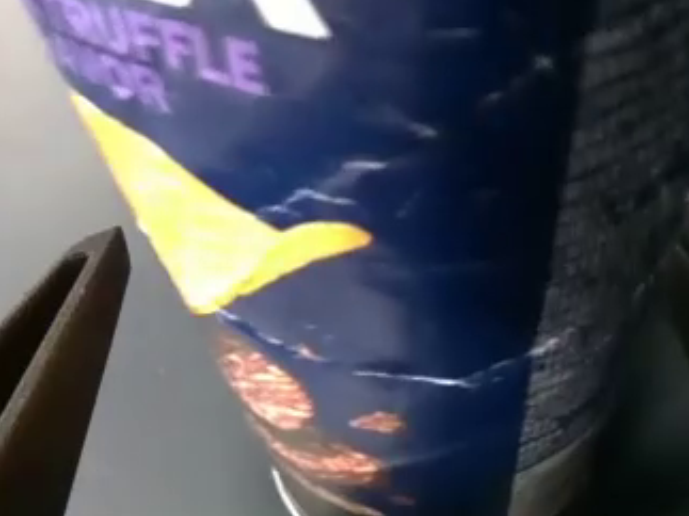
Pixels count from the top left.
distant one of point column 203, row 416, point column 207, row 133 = point column 203, row 416
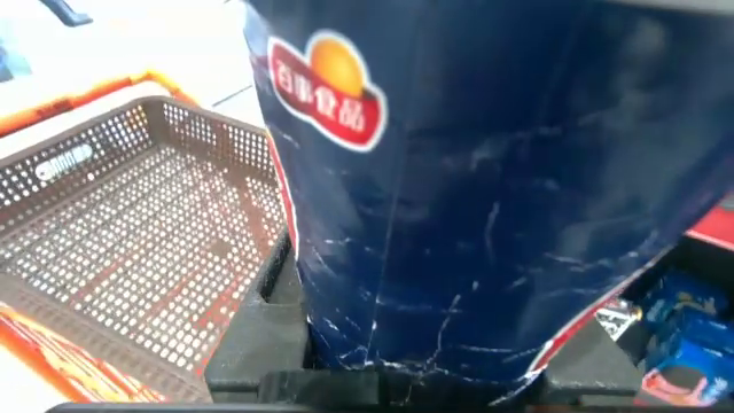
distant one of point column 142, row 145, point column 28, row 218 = point column 142, row 145
